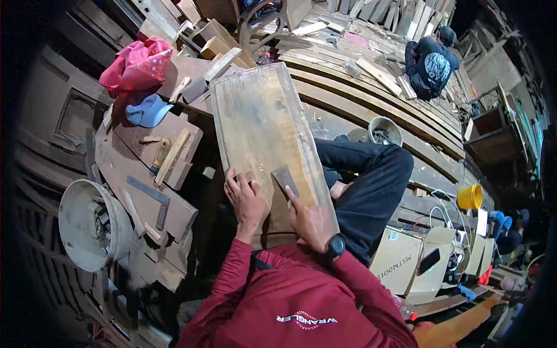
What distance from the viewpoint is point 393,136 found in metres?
1.173

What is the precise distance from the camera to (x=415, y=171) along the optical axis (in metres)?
1.322

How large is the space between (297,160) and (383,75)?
1490mm

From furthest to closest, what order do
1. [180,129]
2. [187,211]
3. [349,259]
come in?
[180,129] → [187,211] → [349,259]

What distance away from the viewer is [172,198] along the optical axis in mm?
472

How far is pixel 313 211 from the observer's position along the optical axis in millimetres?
406

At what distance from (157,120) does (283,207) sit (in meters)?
0.561

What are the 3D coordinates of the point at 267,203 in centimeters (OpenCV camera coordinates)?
(-4.7, 9.2, 48.8)

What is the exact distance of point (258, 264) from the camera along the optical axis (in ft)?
1.452

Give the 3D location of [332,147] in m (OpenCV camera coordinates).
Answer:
(0.176, -0.086, 0.644)

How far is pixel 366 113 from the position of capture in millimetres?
1343

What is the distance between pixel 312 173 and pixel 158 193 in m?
0.498

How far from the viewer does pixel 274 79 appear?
52.5 cm

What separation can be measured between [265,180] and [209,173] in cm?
35.1

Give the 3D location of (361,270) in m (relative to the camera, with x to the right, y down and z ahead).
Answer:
(0.191, 0.249, 0.364)

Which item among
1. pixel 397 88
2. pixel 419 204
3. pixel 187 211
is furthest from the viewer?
pixel 397 88

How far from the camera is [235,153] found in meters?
0.500

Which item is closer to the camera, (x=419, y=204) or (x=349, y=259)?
(x=349, y=259)

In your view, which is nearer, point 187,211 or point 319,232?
point 319,232

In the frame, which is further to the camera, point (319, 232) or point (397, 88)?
point (397, 88)

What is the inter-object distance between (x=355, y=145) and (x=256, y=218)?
42.8 centimetres

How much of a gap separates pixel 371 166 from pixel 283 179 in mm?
317

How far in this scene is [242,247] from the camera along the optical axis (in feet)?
1.377
